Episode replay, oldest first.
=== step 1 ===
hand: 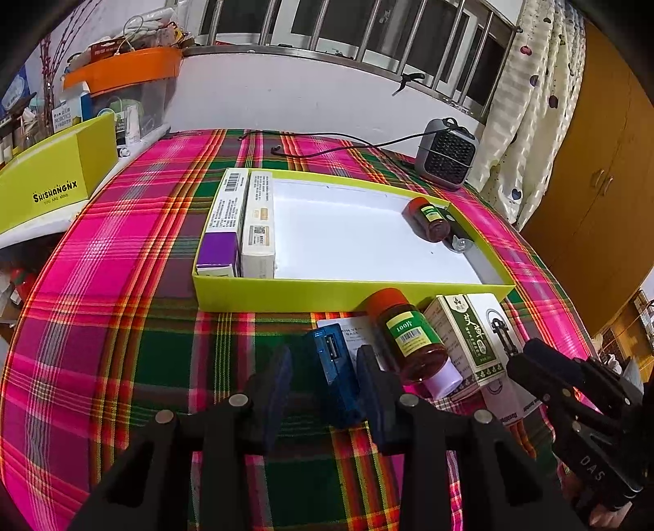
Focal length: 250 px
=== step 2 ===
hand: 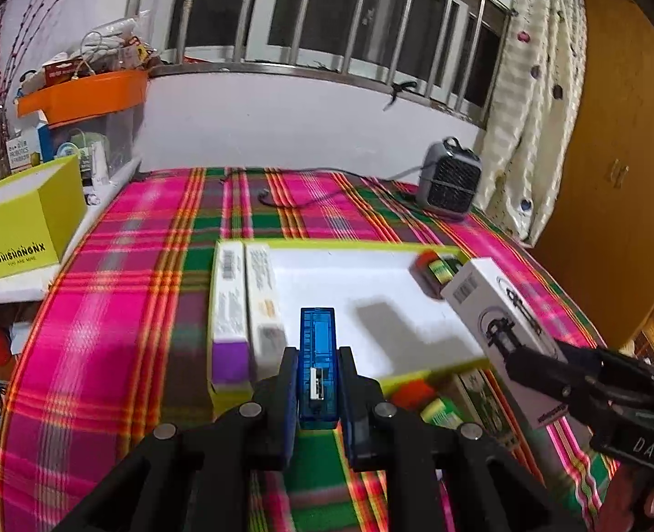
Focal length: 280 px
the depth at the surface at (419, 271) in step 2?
It's 12.5 in away.

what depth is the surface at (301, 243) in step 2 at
Around 10.7 in.

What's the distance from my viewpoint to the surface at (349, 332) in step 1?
I'd estimate 6.5 in.

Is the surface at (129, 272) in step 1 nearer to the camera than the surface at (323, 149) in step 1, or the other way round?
the surface at (129, 272) in step 1

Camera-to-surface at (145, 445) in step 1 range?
The surface at (145, 445) in step 1 sits about 2.0 in away.

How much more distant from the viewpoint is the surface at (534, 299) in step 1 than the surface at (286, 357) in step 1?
6.3 in farther.

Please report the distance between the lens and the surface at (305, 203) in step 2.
16.8 in, roughly.

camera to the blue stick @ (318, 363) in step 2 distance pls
Its depth is about 4.3 in.

